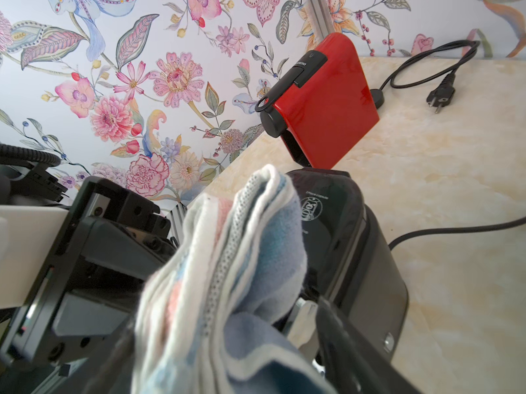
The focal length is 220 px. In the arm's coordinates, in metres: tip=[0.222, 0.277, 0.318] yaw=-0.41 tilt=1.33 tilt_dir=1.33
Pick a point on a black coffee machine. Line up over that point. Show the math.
Black coffee machine: at (353, 238)
Spot straight below the gripper: below the image
Offset right in the image ≈ 0.053 m
Offset up in the image ≈ 0.063 m
Image right, in the arm's axes = (cos(yaw), sin(yaw)) = (cos(-0.41), sin(-0.41)) = (0.917, -0.399)
Image up, in the arm's axes = (-sin(yaw), cos(yaw)) = (0.399, 0.917)
Move = offset right · image right + offset up · image up = 0.053 · (0.917, -0.399) + 0.063 · (0.399, 0.917) = (0.074, 0.037) m
Target = tip + move = (0.222, 0.277) + (0.074, 0.037) = (0.296, 0.314) m
Length of the move = √(0.074² + 0.037²) = 0.083 m
Lined up already (within 0.02 m)? 0.083 ≥ 0.02, so no
